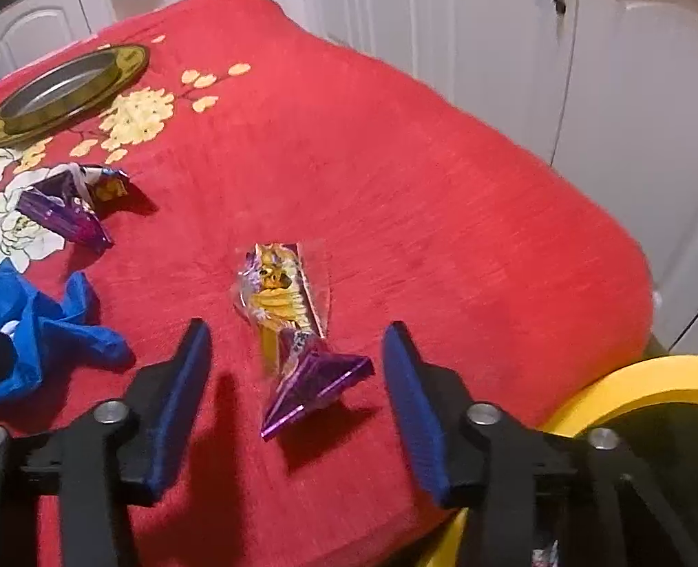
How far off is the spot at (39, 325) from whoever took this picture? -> Roughly 4.8 inches.
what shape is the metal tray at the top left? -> oval
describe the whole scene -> Two dark gripper fingers with blue inner faces reach over a table with a red floral cloth, with a shiny purple and yellow wrapper between them. Another wrapper, a blue crumpled item and a metal tray are on the left. A yellow-rimmed container is at the lower right, and white cabinet doors are behind the table.
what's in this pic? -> A gripper is over a red-covered table with crumpled purple wrappers, a blue crumpled item and a metal tray on it.
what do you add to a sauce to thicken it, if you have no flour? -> cornstarch slurry
